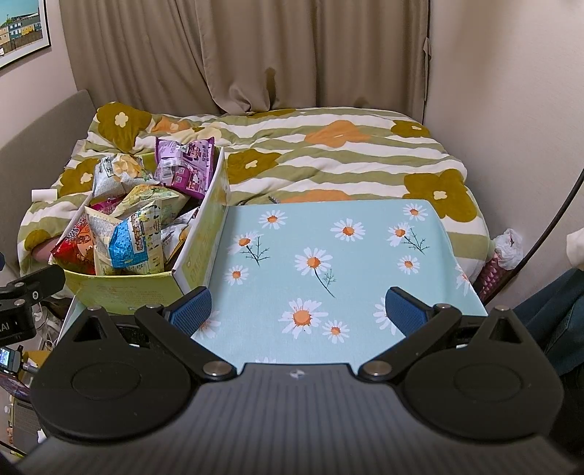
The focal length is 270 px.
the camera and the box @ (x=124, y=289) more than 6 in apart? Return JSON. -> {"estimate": true}
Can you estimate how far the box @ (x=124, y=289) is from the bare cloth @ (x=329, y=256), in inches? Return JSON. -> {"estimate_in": 12.4}
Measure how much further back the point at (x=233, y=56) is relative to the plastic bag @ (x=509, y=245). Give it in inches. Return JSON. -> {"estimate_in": 18.0}
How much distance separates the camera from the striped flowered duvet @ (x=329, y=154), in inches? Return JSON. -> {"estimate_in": 39.7}
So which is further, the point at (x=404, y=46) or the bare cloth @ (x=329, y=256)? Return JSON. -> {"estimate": "point at (x=404, y=46)"}
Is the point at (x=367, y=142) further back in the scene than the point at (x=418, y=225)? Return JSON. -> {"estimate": true}
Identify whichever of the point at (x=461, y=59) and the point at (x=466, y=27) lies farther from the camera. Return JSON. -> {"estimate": "point at (x=461, y=59)"}
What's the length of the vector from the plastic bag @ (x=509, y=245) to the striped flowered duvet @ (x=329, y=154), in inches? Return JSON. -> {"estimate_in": 30.2}
